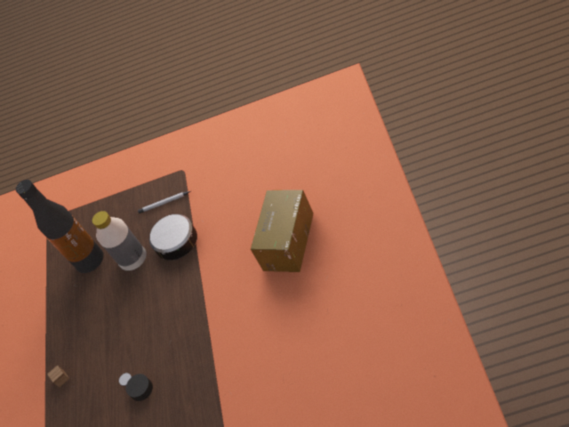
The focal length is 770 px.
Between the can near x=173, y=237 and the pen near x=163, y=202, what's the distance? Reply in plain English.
roughly 0.4 feet
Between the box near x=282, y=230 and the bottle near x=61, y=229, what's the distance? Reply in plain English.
roughly 1.3 feet
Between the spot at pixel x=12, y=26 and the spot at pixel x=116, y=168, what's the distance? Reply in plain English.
roughly 7.3 feet
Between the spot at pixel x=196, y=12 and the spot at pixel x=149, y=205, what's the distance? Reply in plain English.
roughly 6.0 feet
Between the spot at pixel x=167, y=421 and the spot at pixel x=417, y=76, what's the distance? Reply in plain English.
roughly 5.5 feet
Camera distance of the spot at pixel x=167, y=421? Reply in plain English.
About 4.0 feet from the camera.
